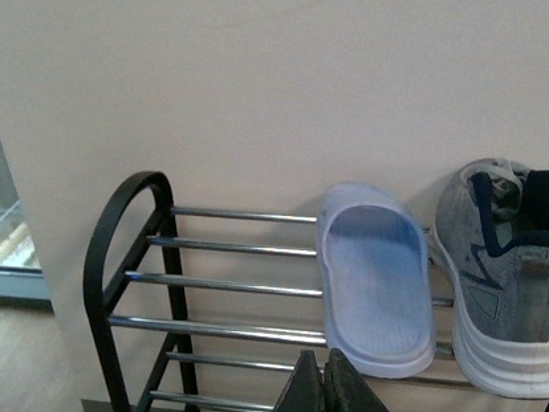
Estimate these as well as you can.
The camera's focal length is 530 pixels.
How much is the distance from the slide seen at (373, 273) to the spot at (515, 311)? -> 14.2 centimeters.
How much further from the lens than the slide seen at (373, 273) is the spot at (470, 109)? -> 6.8 centimeters.
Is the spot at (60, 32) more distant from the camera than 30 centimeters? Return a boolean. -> True
